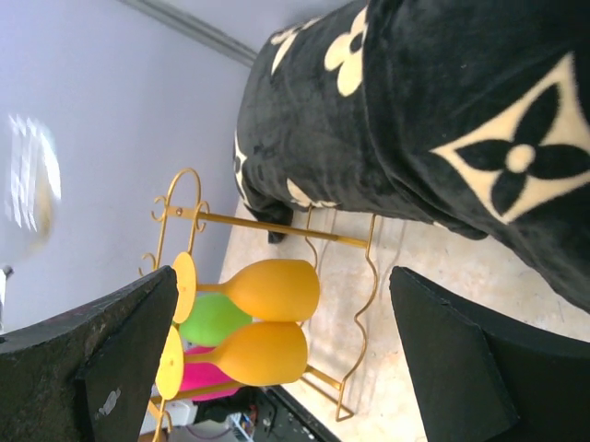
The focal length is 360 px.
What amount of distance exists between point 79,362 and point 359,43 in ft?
1.409

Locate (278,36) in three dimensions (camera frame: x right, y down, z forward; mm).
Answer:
(-28, -328, 627)

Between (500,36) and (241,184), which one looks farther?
(241,184)

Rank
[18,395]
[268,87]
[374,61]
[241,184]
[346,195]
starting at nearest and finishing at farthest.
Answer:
[18,395], [374,61], [346,195], [268,87], [241,184]

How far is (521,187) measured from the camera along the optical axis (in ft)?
1.022

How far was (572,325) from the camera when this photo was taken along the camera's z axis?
39.9 cm

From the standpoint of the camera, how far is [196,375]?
0.503m

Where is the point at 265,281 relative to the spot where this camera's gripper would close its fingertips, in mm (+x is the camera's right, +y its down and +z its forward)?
(-32, 47, 278)

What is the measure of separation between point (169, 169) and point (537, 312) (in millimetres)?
792

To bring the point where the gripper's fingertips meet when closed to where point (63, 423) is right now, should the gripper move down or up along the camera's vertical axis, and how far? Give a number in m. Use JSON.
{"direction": "down", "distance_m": 0.021}

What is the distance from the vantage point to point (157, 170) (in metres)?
0.869

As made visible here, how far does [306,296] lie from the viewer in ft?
1.455

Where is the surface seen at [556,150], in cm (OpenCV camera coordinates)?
(21.2, -6.0, 28.9)

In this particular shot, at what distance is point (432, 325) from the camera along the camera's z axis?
10.6 centimetres

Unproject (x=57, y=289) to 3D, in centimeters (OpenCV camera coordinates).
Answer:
(-52.9, 14.6, 79.6)

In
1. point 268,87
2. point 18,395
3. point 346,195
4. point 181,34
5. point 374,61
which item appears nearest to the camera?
point 18,395

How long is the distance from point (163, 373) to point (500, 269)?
0.427 m

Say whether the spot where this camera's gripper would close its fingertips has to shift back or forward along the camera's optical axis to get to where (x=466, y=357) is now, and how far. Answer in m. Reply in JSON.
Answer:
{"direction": "back", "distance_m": 0.062}

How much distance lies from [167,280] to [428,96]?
318 millimetres

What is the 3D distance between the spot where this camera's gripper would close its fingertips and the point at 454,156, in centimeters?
26.7

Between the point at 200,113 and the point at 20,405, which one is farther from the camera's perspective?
the point at 200,113

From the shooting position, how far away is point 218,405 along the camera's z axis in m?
0.754

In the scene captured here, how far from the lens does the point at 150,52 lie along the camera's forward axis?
80.5 cm

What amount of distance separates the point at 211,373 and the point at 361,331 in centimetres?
25.3

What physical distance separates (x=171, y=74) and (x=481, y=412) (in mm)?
919

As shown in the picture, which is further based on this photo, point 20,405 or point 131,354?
point 131,354

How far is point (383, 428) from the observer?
0.552 meters
